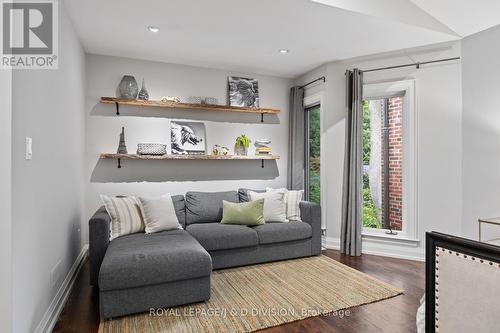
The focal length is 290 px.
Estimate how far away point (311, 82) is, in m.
4.250
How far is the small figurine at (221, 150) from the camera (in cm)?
427.3
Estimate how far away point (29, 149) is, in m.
1.712
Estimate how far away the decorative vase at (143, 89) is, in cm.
381.6
